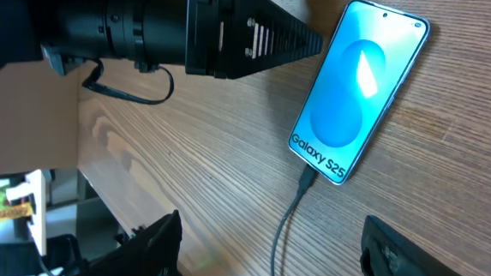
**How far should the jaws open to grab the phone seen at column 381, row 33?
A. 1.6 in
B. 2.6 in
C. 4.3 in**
B. 2.6 in

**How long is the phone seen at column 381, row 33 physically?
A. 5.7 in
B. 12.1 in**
A. 5.7 in

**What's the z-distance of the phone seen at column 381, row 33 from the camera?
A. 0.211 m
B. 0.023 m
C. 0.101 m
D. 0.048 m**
A. 0.211 m

